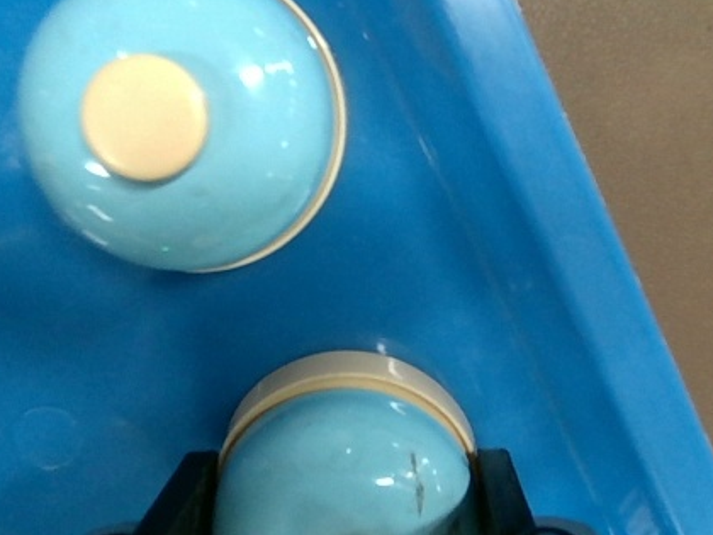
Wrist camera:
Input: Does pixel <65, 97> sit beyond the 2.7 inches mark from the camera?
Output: yes
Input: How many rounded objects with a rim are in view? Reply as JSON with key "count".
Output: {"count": 2}
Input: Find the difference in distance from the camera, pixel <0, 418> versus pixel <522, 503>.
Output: Roughly 1.3 inches farther from the camera.
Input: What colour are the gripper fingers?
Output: Black
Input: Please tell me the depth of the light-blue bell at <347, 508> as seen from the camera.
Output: Roughly 5.1 inches.
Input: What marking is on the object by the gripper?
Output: It has a small dark, scratch-like streak on its glossy surface.
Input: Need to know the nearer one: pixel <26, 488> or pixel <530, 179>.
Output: That would be pixel <530, 179>.
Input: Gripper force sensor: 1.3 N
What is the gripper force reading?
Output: 1.3 N
